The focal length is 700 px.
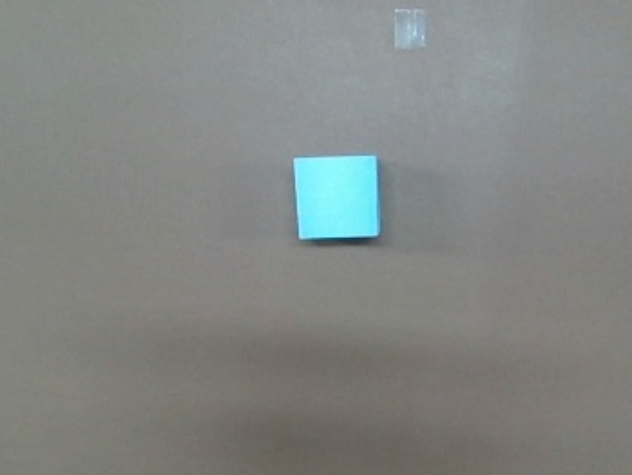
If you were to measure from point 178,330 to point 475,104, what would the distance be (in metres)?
0.314

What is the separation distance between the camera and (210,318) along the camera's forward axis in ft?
1.993

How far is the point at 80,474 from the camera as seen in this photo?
63.3 cm

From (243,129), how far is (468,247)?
8.26 inches

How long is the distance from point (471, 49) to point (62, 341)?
0.425 m

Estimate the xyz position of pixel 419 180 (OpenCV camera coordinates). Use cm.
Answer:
(8.6, -4.7, 58.0)

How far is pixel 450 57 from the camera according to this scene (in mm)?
567

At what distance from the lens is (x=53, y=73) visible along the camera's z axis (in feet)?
1.961

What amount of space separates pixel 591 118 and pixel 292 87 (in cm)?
24.4

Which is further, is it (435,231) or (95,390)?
(95,390)

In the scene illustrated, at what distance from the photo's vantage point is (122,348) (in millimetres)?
617

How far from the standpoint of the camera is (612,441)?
58.6cm

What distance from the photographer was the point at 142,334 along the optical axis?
0.614 m

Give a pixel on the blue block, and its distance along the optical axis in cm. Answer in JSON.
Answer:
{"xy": [335, 196], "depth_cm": 53.6}

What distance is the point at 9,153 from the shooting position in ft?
1.995

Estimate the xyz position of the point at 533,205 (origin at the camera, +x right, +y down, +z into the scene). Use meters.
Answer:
(0.180, -0.026, 0.573)
